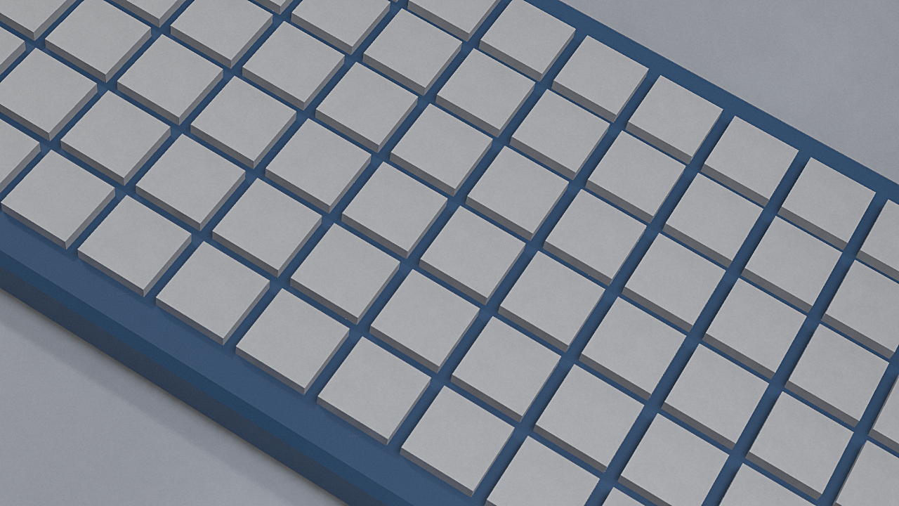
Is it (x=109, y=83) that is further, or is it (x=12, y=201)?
(x=109, y=83)

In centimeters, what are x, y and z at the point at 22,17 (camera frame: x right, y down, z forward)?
(-9.2, -5.1, 35.2)

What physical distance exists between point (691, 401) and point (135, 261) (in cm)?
11.4

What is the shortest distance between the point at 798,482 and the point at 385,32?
5.21 inches

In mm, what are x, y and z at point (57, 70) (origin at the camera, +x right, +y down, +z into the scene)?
(-83, -39, 346)

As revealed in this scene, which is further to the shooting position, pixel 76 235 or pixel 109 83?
pixel 109 83

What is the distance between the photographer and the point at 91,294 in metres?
0.32

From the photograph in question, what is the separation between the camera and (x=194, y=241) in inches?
13.07

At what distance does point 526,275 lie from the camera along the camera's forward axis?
1.097ft

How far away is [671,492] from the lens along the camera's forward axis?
31.3 centimetres

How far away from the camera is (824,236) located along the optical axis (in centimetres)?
35.2

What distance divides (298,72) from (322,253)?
0.152 feet

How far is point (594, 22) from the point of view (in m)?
0.38

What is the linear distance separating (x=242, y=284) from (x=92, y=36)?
70 millimetres

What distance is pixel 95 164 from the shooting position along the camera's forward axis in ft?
1.10

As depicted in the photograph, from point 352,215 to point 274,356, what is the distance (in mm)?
37

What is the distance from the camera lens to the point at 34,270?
0.32 m

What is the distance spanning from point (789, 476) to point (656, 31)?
0.12 meters

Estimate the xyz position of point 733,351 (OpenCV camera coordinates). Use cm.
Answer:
(5.8, 2.0, 33.2)

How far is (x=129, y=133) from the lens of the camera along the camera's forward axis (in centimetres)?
34.0
